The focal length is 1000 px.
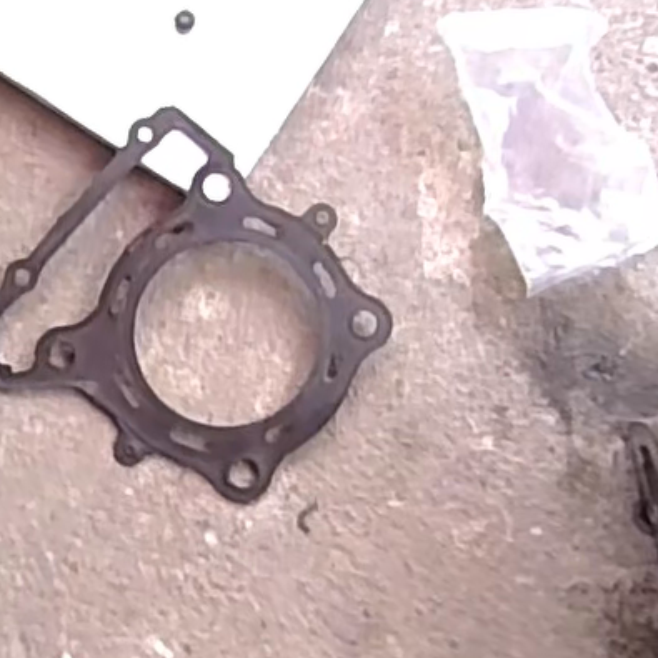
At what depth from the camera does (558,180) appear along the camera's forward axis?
45.1 cm

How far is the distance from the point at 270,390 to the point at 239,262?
2.21 inches

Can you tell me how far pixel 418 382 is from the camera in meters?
0.44

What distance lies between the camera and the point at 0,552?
0.41m

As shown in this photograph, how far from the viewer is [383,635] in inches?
16.87

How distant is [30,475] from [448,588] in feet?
0.58

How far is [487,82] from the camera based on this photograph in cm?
44.2

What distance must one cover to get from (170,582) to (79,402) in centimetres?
8.1

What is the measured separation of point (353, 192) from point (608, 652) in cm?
21.8

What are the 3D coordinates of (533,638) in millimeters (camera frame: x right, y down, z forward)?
(83, 126, 437)

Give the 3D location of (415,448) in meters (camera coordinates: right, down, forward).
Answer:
(0.036, 0.050, 0.437)

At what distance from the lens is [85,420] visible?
1.358 ft

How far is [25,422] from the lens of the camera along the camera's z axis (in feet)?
1.34

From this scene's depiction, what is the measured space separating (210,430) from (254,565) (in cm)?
5.7

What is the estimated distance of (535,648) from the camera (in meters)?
0.44

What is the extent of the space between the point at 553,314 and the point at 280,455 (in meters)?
0.14

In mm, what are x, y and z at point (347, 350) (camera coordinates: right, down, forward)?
(7, 8, 424)

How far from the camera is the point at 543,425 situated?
44.6 centimetres
